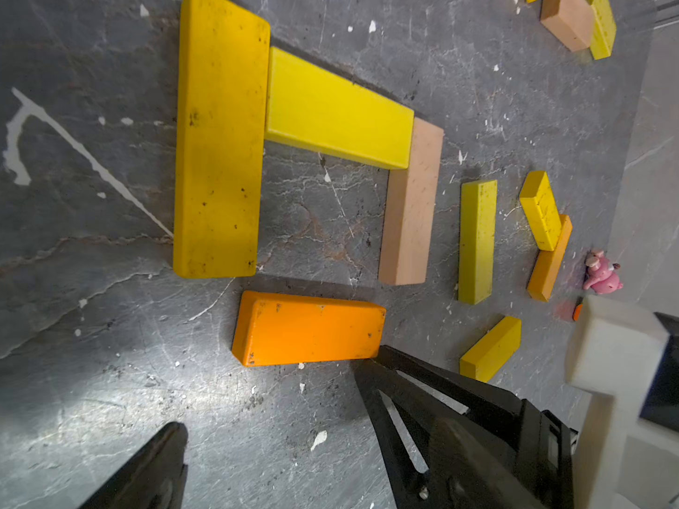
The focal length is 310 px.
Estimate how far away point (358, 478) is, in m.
0.212
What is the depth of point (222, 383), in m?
0.141
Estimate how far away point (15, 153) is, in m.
0.091
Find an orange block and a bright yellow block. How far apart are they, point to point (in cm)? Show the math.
Orange block: pixel (291, 329), depth ≈ 14.2 cm
Bright yellow block: pixel (477, 193), depth ≈ 22.5 cm
Gap in the image plane ≈ 15.0 cm
Depth gap = 22.5 - 14.2 = 8.3 cm
Total distance = sqrt(gap in the image plane^2 + depth gap^2) = sqrt(15.0^2 + 8.3^2) = 17.1 cm
